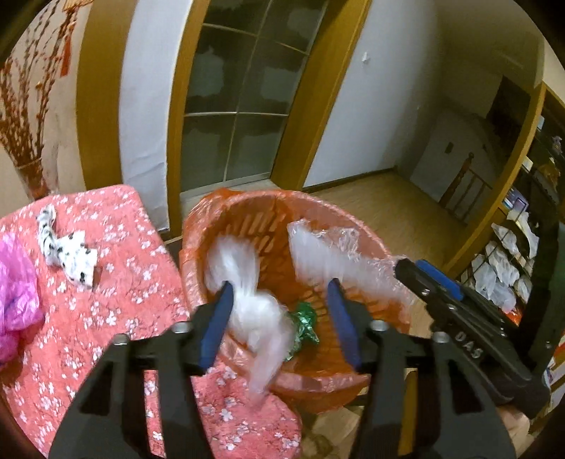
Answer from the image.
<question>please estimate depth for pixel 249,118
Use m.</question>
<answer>About 1.268 meters.</answer>
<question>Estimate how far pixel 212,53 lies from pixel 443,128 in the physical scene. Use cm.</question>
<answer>~448.9 centimeters</answer>
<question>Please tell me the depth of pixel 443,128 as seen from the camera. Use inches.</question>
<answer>Roughly 124.6 inches from the viewpoint.</answer>
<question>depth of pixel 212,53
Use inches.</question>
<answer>Maybe 31.4 inches.</answer>
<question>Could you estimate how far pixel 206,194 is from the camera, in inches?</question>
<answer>Roughly 56.2 inches from the viewpoint.</answer>
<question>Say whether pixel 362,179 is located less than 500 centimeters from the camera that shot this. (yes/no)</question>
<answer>yes</answer>
